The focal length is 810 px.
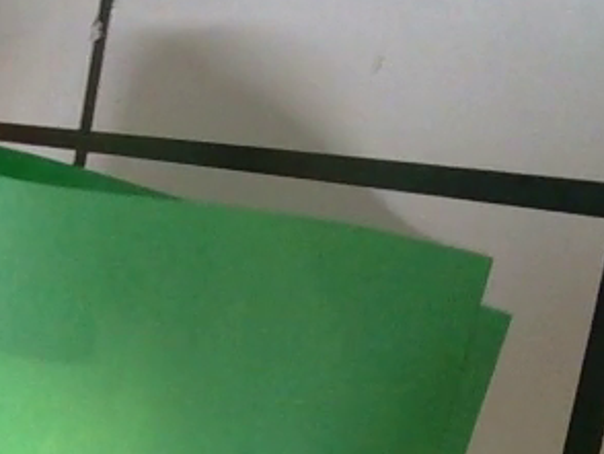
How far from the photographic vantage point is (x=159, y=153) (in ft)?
0.46

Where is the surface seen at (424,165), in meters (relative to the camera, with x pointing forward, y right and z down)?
(0.108, 0.016, -0.008)

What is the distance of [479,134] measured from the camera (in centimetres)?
10.4

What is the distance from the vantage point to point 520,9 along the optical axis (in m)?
0.10

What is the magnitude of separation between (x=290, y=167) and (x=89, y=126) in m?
0.05

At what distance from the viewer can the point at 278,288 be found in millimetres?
101

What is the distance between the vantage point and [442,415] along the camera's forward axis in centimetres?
10.1

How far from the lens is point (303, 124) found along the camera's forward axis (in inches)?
4.78

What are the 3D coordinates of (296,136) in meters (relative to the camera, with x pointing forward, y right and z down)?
(0.122, -0.001, -0.013)

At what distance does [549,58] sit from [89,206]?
0.195ft

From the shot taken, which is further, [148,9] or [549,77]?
[148,9]

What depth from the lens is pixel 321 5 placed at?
12.2 cm

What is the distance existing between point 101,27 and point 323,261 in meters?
0.08

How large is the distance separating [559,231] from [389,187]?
2.4cm

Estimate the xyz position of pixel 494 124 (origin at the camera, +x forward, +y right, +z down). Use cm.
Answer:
(10.3, 2.4, -1.2)

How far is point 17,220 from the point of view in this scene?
10.6 centimetres

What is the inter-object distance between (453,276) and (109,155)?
7.4cm

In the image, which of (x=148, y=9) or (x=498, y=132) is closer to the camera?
(x=498, y=132)

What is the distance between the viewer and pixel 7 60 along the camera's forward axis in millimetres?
172

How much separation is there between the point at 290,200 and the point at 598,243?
4.5cm
